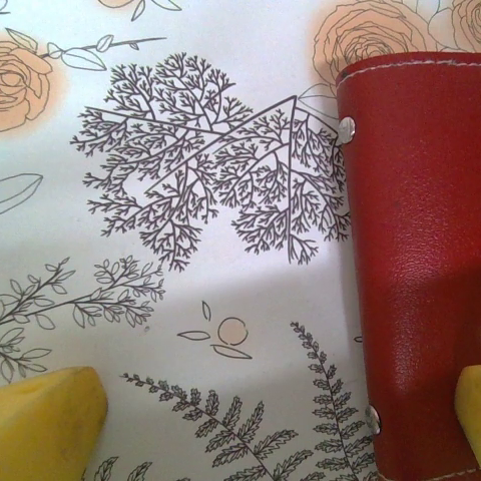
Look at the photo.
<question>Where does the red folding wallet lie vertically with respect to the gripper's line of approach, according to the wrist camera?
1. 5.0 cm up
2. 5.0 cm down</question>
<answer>1</answer>
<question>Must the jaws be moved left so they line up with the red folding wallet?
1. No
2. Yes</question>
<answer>1</answer>
